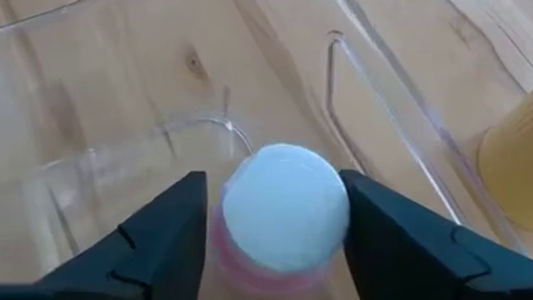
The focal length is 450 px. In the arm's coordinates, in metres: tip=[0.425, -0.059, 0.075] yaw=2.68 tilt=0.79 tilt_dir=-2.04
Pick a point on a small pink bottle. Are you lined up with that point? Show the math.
Small pink bottle: at (280, 211)
Spot straight below the gripper: (282, 193)
Offset right in the image ≈ -0.003 m
Offset up in the image ≈ -0.009 m
Image right, in the arm's axes = (cos(yaw), sin(yaw)) = (cos(2.68), sin(2.68)) = (-0.895, 0.445)
Image up, in the arm's axes = (-sin(yaw), cos(yaw)) = (-0.445, -0.895)
Move = offset right × image right + offset up × image up = -0.003 × (-0.895, 0.445) + (-0.009) × (-0.445, -0.895) = (0.007, 0.007) m
New position = tip + move = (0.425, -0.059) + (0.007, 0.007) = (0.432, -0.052) m
Distance to move = √(0.007² + 0.007²) = 0.010 m
Lined up (within 0.02 m)? 0.010 < 0.02, so yes
